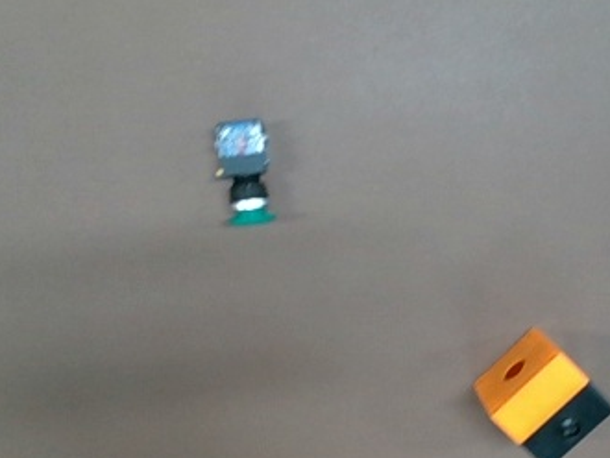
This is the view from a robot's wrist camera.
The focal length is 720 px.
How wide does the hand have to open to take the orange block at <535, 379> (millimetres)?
73 millimetres

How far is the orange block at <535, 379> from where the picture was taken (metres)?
0.535 metres

